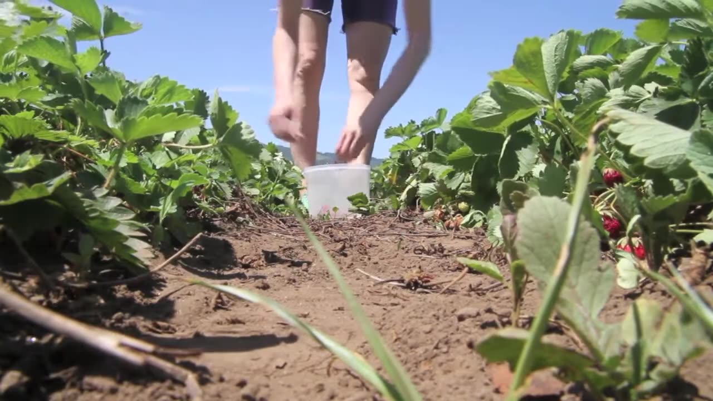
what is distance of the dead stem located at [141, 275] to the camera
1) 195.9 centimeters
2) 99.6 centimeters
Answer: 2)
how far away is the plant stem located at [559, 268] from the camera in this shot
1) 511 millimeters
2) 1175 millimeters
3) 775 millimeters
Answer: 3)
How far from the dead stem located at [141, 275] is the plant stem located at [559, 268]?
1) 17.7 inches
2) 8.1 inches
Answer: 1)
